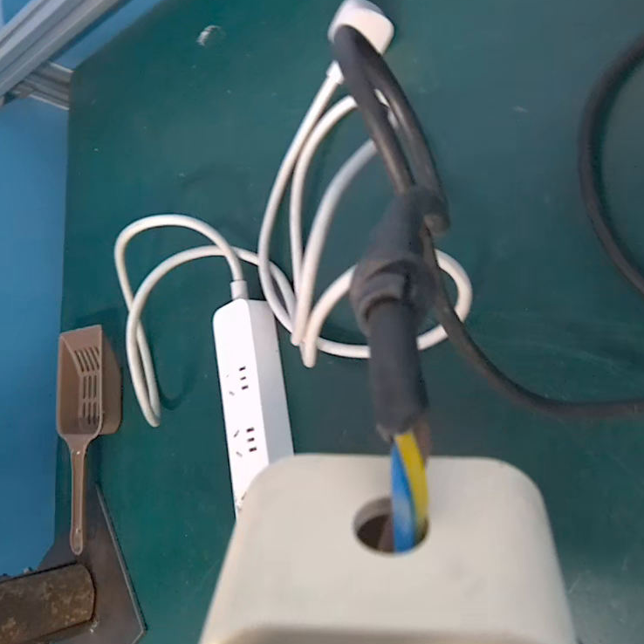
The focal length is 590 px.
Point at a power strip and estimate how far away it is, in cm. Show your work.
Position in the image: (245, 329)
Opposite edges: (222, 407), (286, 398)
Apparent size = √((286 - 222)² + (407 - 398)²) = 65 px
Actual size ≈ 4.6 cm
Distance = focal length × actual size / apparent size = 590 × 4.6 / 65 = 41.8 cm
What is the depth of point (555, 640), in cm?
6.5
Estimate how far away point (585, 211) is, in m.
0.30
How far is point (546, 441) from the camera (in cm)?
30.6
